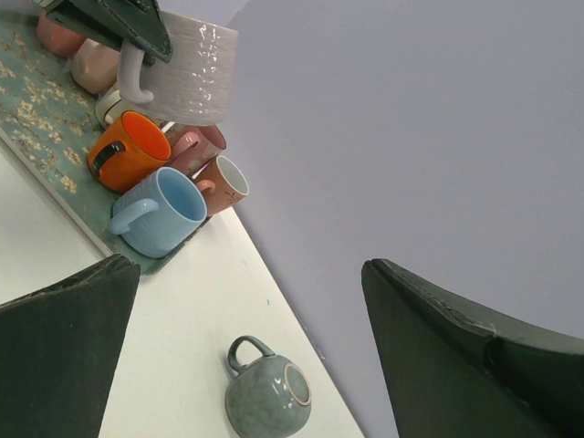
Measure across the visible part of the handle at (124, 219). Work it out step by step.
True size ≈ 6.4 cm
Edge pixels: (109, 231), (153, 200)
Size in the image = √((153 − 109)² + (231 − 200)²) = 54 px
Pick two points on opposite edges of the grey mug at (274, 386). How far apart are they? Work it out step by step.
True size ≈ 10.1 cm
Edge pixels: (227, 386), (308, 386)
Size in the image = 308 − 227 = 81 px
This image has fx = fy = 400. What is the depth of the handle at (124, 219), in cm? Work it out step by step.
Distance from the camera = focal length × true size ÷ size in the image = 400 × 6.4 ÷ 54 = 47.4 cm
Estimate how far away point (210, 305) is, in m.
0.58
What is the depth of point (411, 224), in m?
0.69
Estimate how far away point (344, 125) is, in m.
0.75
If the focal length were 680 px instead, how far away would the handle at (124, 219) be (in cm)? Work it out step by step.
Distance from the camera = focal length × true size ÷ size in the image = 680 × 6.4 ÷ 54 = 80.6 cm
